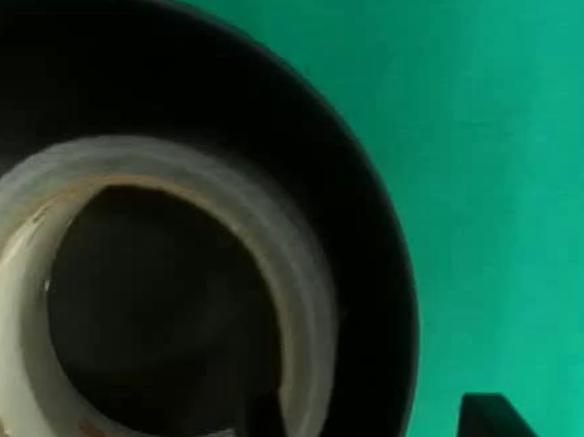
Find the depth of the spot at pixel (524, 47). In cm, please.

approx. 30.5 centimeters

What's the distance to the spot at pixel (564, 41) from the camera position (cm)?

approx. 30.8 centimeters

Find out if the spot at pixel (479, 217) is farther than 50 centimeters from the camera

no

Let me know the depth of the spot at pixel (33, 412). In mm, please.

approx. 259 millimeters

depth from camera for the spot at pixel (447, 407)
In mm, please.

approx. 310 millimeters

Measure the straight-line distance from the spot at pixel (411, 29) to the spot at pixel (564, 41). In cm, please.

approx. 4.8 centimeters

